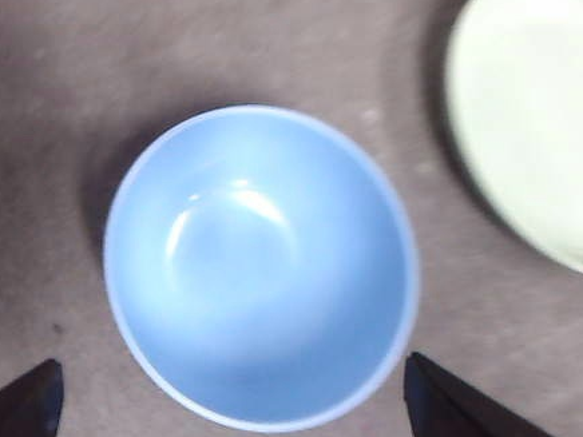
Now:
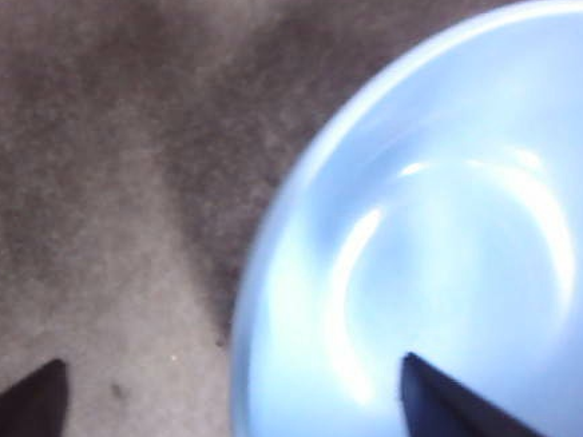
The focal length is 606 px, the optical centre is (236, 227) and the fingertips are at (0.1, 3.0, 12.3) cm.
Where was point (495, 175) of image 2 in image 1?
[245, 197]
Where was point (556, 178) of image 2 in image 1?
[277, 199]
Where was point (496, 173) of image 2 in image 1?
[245, 195]
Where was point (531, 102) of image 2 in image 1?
[254, 160]
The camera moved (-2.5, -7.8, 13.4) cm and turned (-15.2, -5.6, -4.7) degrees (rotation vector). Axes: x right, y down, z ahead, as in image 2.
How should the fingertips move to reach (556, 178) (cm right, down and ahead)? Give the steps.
Same point in image 1: (277, 199)
Lens distortion: small
Corrected for the turn = (277, 199) rotated by (15.2, 5.6, 4.7) degrees = (350, 37)
Parallax in x = 350 - 556 = -206 px
Pixels from centre = 350 - 236 = 114 px
Depth = (focal length * move right - pixels from centre * move ahead) / parallax = (606 * (-2.5) - 114 * 13.4) / (-206) = (-1515 - 1527.6) / (-206) = -3042.6 / (-206) = 14.8 cm
Right of the camera = (x - centre x) * depth / focal length = (556 - 236) * 14.8 / 606 = 7.8 cm
Down from the camera = (y - centre y) * depth / focal length = (178 - 227) * 14.8 / 606 = -1.2 cm
From the fingertips = (right, down, depth) - fingertips = (7.8, -1.2, 14.8) - (0.1, 3.0, 12.3) = (7.7, -4.2, 2.5) cm
Would closing now pinch that exact spot? no
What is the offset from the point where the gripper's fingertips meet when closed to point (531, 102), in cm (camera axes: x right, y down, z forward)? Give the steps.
Same point in image 1: (254, 160)
Lens distortion: small
Corrected for the turn = (254, 160) rotated by (15.2, 5.6, 4.7) degrees = (330, -9)
Parallax in x = 330 - 531 = -201 px
Pixels from centre = 330 - 236 = 94 px
Depth = (focal length * move right - pixels from centre * move ahead) / parallax = (606 * (-2.5) - 94 * 13.4) / (-201) = (-1515 - 1259.6) / (-201) = -2774.6 / (-201) = 13.8 cm
Right of the camera = (x - centre x) * depth / focal length = (531 - 236) * 13.8 / 606 = 6.7 cm
Down from the camera = (y - centre y) * depth / focal length = (102 - 227) * 13.8 / 606 = -2.8 cm
From the fingertips = (right, down, depth) - fingertips = (6.7, -2.8, 13.8) - (0.1, 3.0, 12.3) = (6.6, -5.8, 1.5) cm
Would closing now pinch that exact spot? no
